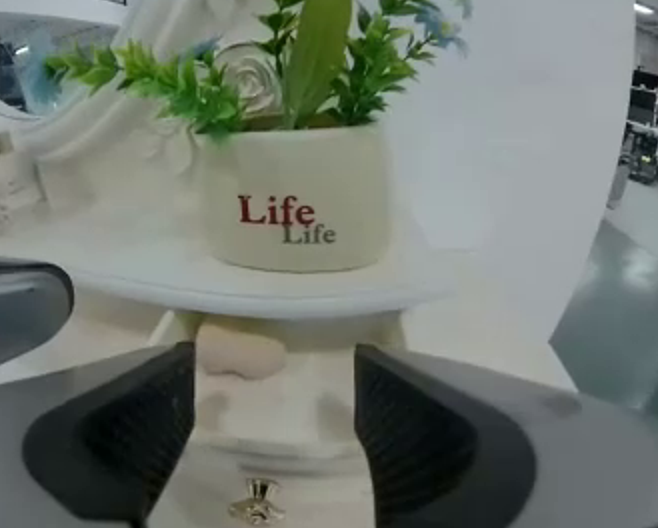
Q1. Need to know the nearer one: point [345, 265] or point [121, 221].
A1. point [345, 265]

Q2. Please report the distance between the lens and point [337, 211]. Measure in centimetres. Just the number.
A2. 15.2

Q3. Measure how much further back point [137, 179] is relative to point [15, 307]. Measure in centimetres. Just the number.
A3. 18.4

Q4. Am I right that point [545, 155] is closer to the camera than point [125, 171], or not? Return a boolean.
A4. false

